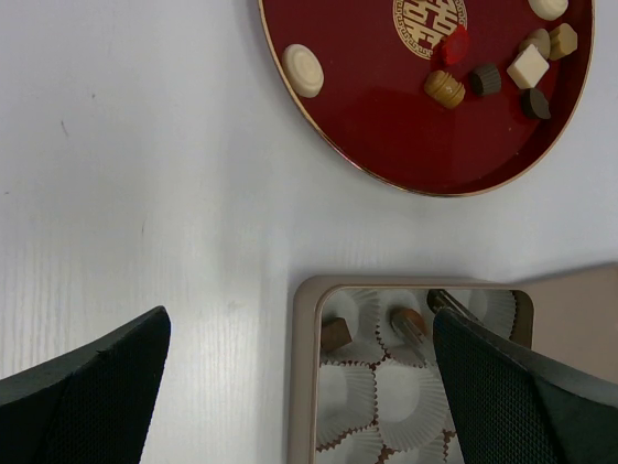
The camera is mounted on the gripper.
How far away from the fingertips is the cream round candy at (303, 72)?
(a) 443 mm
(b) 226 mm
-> b
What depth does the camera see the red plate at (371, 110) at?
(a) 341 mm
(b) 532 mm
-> a
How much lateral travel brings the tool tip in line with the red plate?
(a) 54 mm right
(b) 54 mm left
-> a
